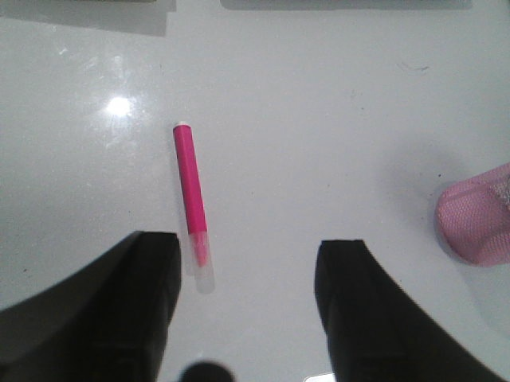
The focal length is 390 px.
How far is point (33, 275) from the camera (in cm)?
29.2
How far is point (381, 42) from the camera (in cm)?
42.1
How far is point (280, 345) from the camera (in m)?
0.311
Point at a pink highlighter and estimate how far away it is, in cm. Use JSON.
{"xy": [190, 183], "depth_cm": 32.2}
